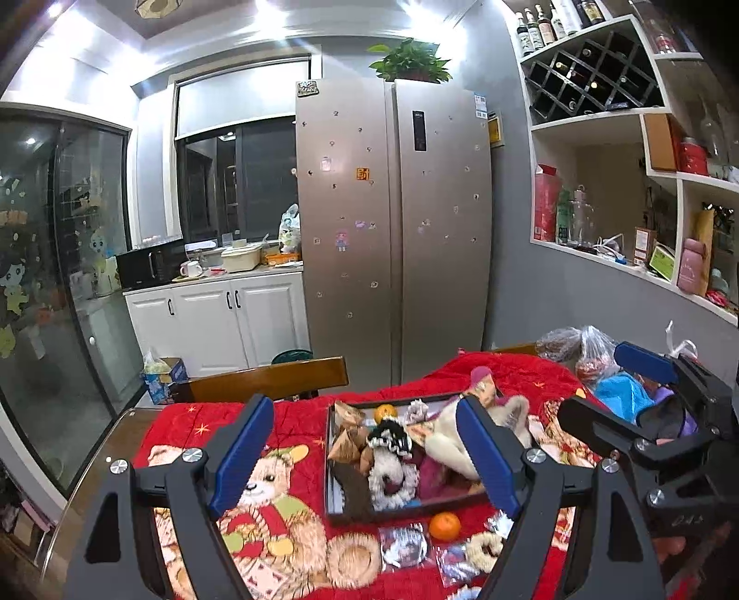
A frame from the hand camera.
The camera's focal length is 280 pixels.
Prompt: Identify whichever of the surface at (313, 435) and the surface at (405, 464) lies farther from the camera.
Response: the surface at (313, 435)

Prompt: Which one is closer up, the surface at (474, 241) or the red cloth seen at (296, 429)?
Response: the red cloth seen at (296, 429)

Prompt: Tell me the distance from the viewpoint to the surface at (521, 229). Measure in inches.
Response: 43.2 inches

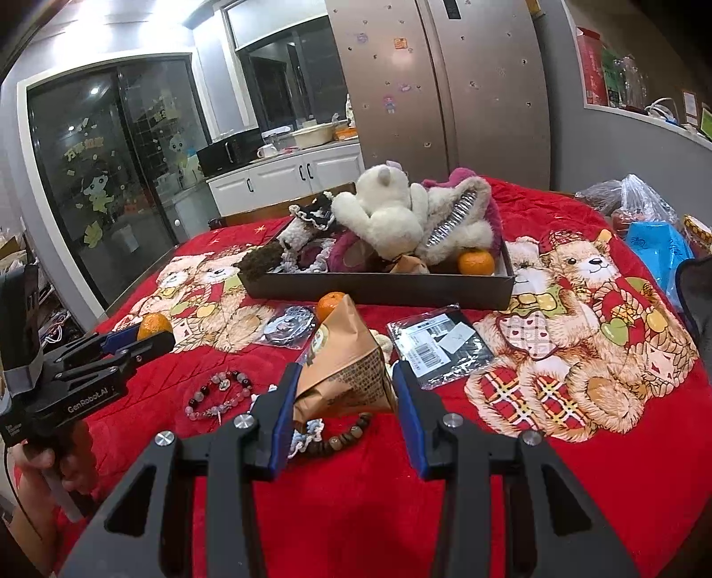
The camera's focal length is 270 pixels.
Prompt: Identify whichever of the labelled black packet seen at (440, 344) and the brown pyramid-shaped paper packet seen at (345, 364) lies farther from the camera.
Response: the labelled black packet

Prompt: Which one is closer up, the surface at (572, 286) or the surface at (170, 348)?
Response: the surface at (170, 348)

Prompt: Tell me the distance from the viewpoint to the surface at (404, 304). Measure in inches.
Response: 10.7 inches

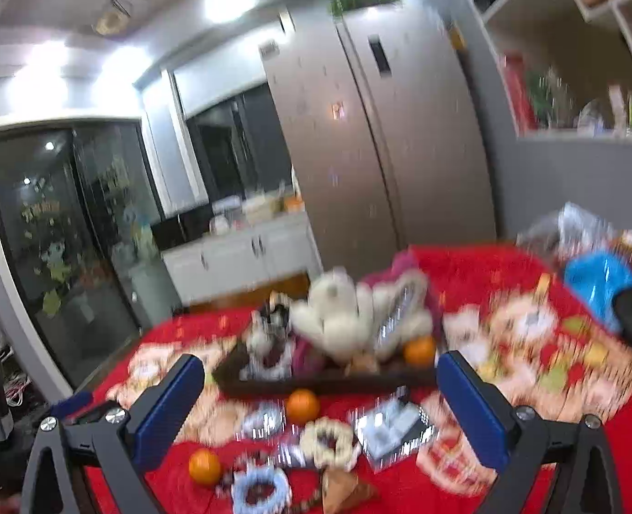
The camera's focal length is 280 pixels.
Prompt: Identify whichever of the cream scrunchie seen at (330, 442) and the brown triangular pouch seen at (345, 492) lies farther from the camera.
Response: the cream scrunchie

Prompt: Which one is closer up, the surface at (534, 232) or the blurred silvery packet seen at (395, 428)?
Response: the blurred silvery packet seen at (395, 428)

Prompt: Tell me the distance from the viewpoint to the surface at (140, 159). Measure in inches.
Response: 82.4 inches

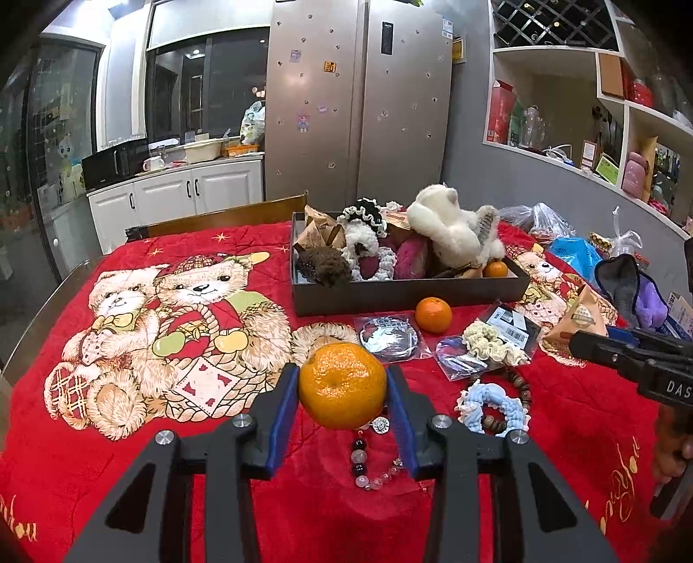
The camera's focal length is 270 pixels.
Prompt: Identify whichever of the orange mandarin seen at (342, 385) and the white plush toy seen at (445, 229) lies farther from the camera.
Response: the white plush toy

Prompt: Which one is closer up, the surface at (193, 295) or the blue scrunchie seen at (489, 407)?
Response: the blue scrunchie seen at (489, 407)

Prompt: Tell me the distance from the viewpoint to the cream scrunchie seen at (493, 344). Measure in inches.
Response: 8.3 inches

